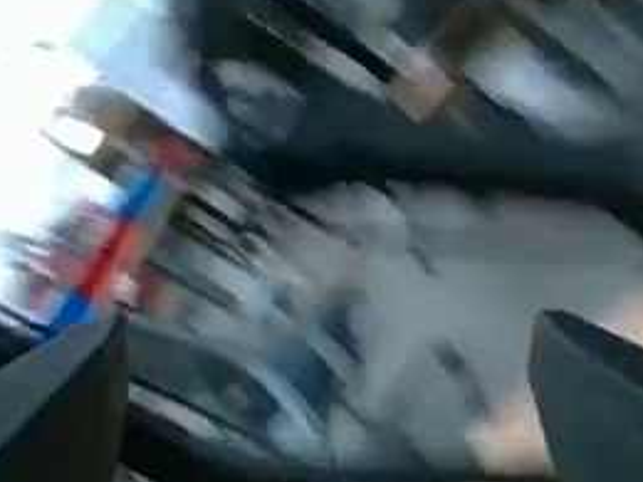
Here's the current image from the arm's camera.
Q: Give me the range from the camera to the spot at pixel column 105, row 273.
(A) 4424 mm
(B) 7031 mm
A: A
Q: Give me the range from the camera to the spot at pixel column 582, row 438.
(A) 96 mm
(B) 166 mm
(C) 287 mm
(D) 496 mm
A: A
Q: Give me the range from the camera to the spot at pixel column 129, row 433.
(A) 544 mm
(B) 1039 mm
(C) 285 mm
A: A
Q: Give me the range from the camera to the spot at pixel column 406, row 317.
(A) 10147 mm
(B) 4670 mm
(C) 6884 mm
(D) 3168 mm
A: D
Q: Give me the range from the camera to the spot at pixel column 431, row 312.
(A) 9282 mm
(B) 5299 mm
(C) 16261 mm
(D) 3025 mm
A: D
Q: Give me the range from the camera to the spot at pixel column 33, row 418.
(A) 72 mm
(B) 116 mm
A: A
